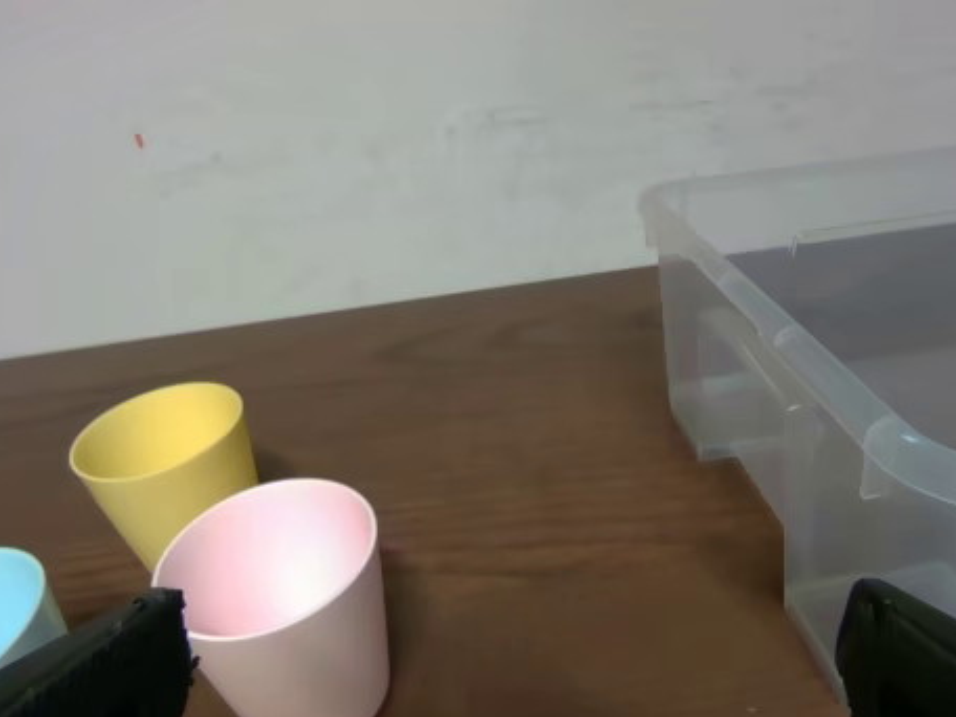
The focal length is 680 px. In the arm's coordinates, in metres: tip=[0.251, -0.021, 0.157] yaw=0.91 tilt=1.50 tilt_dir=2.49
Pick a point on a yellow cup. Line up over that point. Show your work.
Yellow cup: at (143, 479)
Going straight down, the gripper lands: below the picture
Offset right in the picture ~ -0.158 m
Offset up in the picture ~ 0.159 m
Picture right, in the arm's axes = (cos(yaw), sin(yaw)) = (cos(0.91), sin(0.91)) = (0.614, 0.790)
Picture up, in the arm's axes = (-sin(yaw), cos(yaw)) = (-0.790, 0.614)
Move = offset right * picture right + offset up * picture up = -0.158 * (0.614, 0.790) + 0.159 * (-0.790, 0.614) = (-0.223, -0.027) m
Goal = tip + move = (0.251, -0.021) + (-0.223, -0.027) = (0.028, -0.048) m
Distance to move = sqrt((-0.223)**2 + (-0.027)**2) = 0.225 m
Lined up before moving (within 0.02 m)? 0.225 >= 0.02, so no
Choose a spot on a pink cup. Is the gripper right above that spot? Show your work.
Pink cup: at (269, 562)
Going straight down, the gripper lands: below the picture
Offset right in the picture ~ -0.102 m
Offset up in the picture ~ 0.135 m
Picture right, in the arm's axes = (cos(yaw), sin(yaw)) = (cos(0.91), sin(0.91)) = (0.614, 0.790)
Picture up, in the arm's axes = (-sin(yaw), cos(yaw)) = (-0.790, 0.614)
Move = offset right * picture right + offset up * picture up = -0.102 * (0.614, 0.790) + 0.135 * (-0.790, 0.614) = (-0.169, 0.002) m
Goal = tip + move = (0.251, -0.021) + (-0.169, 0.002) = (0.082, -0.019) m
Distance to move = sqrt((-0.169)**2 + 0.002**2) = 0.169 m
Lined up (within 0.02 m)? 0.169 >= 0.02, so no
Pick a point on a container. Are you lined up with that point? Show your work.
Container: at (917, 294)
Going straight down, the gripper lands: below the picture
Offset right in the picture ~ 0.251 m
Offset up in the picture ~ 0.323 m
Picture right, in the arm's axes = (cos(yaw), sin(yaw)) = (cos(0.91), sin(0.91)) = (0.614, 0.790)
Picture up, in the arm's axes = (-sin(yaw), cos(yaw)) = (-0.790, 0.614)
Move = offset right * picture right + offset up * picture up = 0.251 * (0.614, 0.790) + 0.323 * (-0.790, 0.614) = (-0.101, 0.397) m
Goal = tip + move = (0.251, -0.021) + (-0.101, 0.397) = (0.150, 0.376) m
Distance to move = sqrt((-0.101)**2 + 0.397**2) = 0.410 m
Lined up (within 0.02 m)? 0.410 >= 0.02, so no
